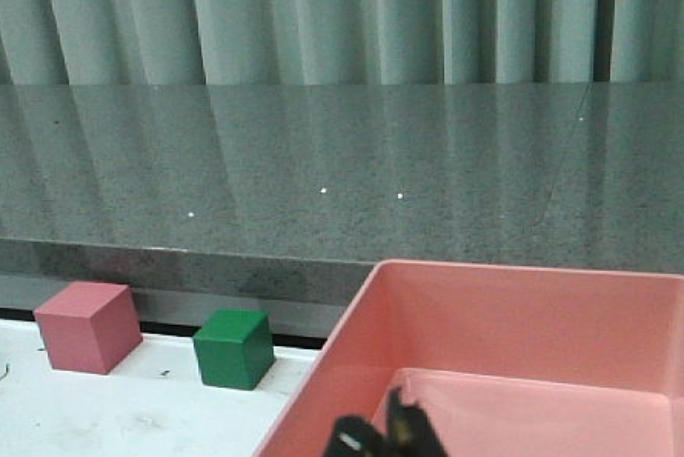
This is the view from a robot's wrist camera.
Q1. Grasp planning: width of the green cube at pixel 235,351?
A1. 2.6 inches

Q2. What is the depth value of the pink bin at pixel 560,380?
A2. 23.9 inches

